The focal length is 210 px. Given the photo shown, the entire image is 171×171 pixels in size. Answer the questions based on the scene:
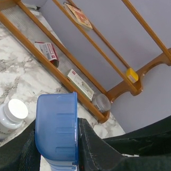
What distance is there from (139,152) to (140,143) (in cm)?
2.6

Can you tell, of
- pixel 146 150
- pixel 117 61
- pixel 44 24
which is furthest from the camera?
pixel 44 24

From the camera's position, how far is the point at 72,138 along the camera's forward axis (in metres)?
0.106

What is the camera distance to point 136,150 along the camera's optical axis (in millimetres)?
280

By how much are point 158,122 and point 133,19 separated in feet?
1.939

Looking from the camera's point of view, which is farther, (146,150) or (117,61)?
(117,61)

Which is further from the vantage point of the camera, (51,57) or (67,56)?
(67,56)

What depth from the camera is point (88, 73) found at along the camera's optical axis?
0.802 meters

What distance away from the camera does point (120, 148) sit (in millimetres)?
276

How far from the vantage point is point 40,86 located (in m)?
0.567

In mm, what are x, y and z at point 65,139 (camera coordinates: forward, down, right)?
(106, 28, -10)

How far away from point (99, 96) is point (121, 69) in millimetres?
143

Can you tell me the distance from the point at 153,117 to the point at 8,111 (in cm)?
61.3

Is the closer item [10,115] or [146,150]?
[146,150]

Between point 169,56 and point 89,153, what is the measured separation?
2.053 feet

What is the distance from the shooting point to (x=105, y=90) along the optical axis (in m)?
0.824

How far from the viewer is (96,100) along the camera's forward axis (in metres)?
0.685

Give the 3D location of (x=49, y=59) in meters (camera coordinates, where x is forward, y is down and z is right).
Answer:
(0.631, -0.078, -0.112)

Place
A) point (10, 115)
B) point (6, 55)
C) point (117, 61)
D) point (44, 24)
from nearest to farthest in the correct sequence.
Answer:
point (10, 115), point (6, 55), point (117, 61), point (44, 24)

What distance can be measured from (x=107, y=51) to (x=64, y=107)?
0.659m

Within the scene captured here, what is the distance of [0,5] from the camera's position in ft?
1.955

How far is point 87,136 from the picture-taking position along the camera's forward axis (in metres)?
0.103

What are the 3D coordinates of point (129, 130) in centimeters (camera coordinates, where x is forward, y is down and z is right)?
(84.0, 17.9, 17.3)
